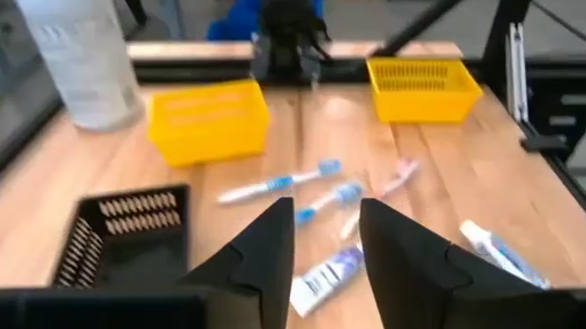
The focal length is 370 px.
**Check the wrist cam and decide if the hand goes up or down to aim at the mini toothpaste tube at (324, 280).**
Looks like down.

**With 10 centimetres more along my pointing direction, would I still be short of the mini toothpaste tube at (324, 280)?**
yes

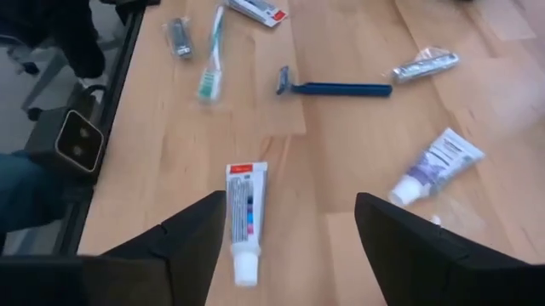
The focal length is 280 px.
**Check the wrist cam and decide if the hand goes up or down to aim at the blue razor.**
Looks like up.

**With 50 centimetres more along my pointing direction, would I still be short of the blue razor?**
no

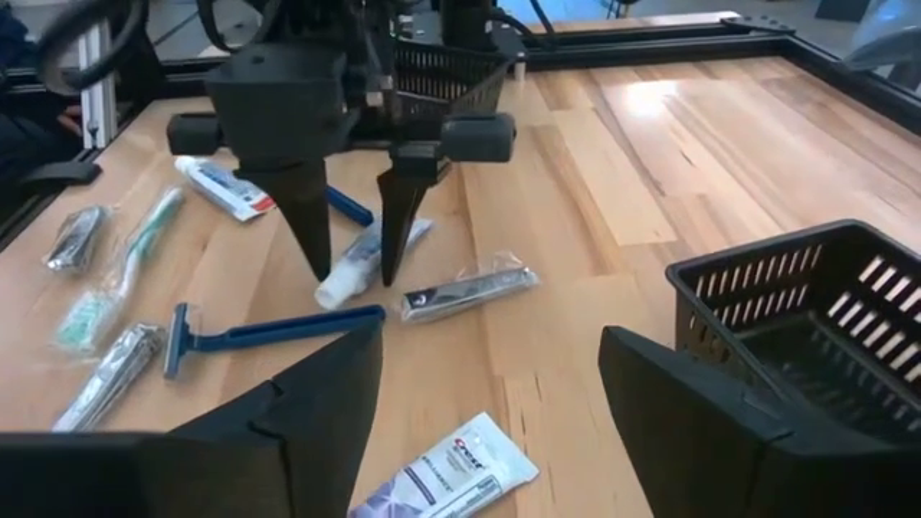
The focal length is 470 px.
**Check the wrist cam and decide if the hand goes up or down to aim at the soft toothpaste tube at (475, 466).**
Looks like down.

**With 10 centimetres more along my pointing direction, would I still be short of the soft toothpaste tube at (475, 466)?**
no

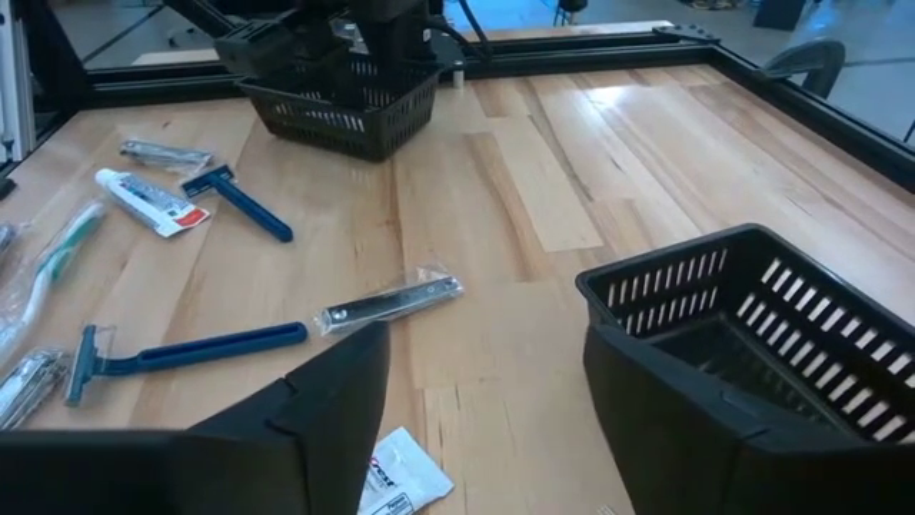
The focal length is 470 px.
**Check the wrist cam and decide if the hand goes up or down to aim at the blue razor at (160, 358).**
Looks like down.

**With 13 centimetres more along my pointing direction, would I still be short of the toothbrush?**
yes

